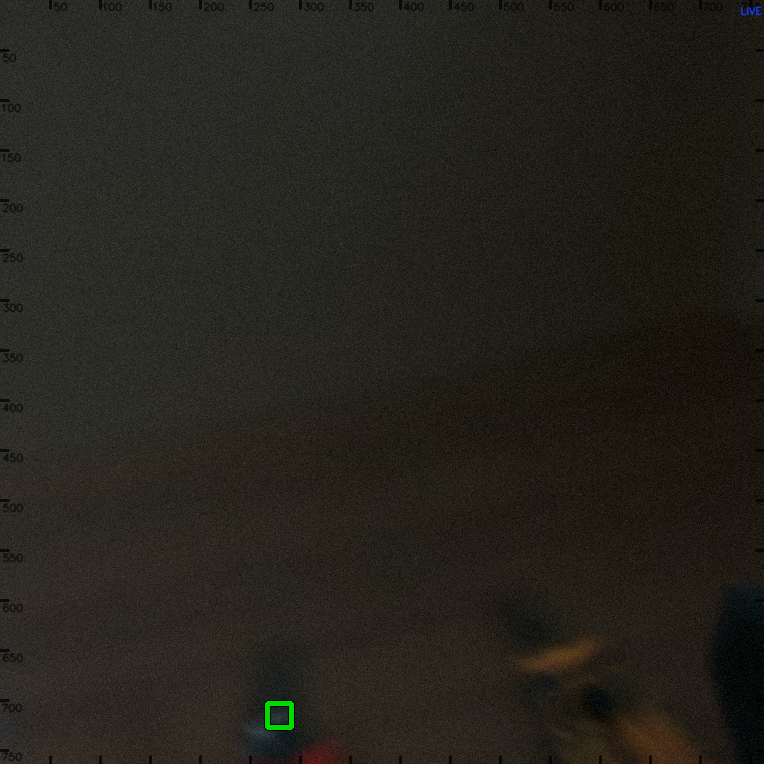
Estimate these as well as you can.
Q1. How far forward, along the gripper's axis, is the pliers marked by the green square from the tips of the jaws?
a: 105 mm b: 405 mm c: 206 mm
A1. c

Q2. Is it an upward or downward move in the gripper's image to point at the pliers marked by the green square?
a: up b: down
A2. b

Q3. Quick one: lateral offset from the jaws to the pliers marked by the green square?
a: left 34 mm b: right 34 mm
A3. a

